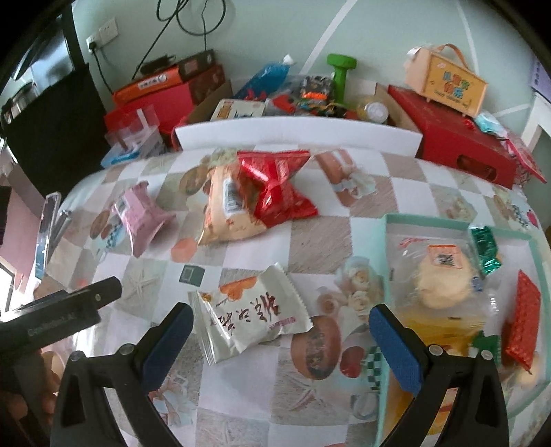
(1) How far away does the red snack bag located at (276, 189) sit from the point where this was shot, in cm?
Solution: Approx. 18.2 cm.
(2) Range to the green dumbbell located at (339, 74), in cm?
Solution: Approx. 37.8 cm.
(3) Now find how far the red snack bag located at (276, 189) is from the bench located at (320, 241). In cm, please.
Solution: Approx. 6.6 cm.
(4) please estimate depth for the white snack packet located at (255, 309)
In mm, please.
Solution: Approx. 154 mm.
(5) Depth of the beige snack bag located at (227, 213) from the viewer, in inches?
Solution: Approx. 7.2 in.
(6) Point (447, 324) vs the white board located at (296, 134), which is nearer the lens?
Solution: Point (447, 324).
